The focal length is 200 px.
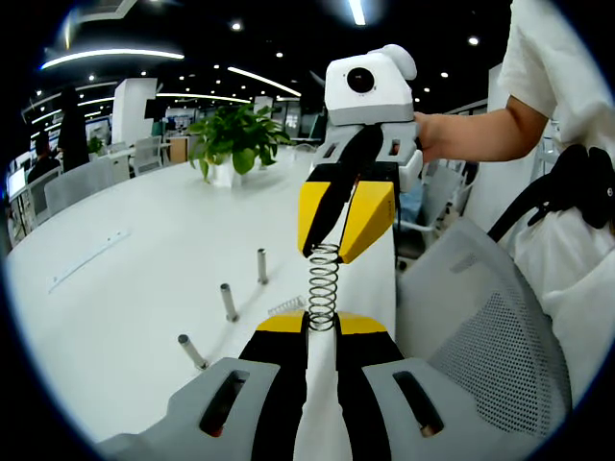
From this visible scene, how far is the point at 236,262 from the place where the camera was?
12.92 inches

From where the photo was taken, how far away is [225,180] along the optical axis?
0.661 meters

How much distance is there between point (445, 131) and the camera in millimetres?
183

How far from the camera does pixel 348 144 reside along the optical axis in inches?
5.79

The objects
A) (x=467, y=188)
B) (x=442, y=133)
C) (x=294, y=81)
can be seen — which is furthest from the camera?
(x=294, y=81)

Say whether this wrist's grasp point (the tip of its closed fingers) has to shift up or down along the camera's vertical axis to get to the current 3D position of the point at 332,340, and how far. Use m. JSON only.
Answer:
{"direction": "down", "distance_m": 0.083}

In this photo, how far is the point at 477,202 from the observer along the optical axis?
2180mm

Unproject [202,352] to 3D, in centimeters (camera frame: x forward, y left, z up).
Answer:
(17.0, 12.8, -14.6)

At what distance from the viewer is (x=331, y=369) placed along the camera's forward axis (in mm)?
182

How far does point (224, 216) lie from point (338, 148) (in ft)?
1.341

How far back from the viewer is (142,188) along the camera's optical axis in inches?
23.18

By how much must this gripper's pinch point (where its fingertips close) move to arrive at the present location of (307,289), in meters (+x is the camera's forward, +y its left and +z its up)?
(0.181, 0.016, -0.039)

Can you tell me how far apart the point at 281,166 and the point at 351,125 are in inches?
37.36

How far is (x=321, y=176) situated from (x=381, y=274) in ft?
0.901

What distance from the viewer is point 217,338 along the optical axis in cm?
19.4

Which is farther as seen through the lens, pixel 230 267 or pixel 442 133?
pixel 230 267

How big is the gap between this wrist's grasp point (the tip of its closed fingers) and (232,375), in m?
0.074

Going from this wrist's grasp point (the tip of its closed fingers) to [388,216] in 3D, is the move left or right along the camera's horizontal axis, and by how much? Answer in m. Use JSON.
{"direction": "right", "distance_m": 0.036}

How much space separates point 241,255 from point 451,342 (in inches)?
13.77

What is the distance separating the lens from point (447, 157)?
0.206 m

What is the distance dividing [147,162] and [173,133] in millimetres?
3110

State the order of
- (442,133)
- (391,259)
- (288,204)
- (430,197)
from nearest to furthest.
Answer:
(442,133) → (391,259) → (288,204) → (430,197)

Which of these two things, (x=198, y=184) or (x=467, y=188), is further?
(x=467, y=188)

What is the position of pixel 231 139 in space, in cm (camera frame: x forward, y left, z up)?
(55.8, 26.3, 26.6)

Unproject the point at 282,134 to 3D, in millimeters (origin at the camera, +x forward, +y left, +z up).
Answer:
(654, 116, 313)

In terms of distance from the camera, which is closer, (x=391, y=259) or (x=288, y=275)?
(x=288, y=275)

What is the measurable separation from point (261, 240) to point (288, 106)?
569.5 centimetres
